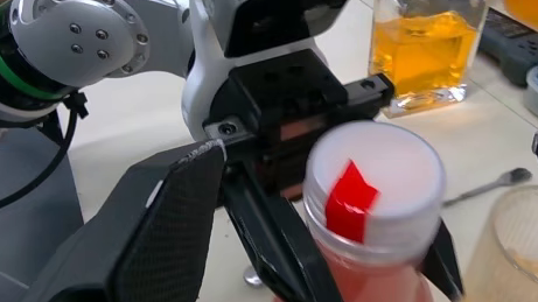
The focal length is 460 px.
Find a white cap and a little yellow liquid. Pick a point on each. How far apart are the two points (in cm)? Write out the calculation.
White cap: at (395, 160), depth ~ 12.2 cm
Little yellow liquid: at (423, 53), depth ~ 41.2 cm
Difference in the image plane ~ 9.3 cm
Depth difference = 41.2 - 12.2 = 29.0 cm
Total distance = sqrt(difference in the image plane**2 + depth difference**2) = sqrt(9.3**2 + 29.0**2) = 30.5 cm
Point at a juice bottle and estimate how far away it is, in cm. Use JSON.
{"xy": [374, 191], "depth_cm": 11.3}
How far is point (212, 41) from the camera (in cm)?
16.3
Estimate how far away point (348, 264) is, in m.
0.120
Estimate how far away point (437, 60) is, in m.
0.422
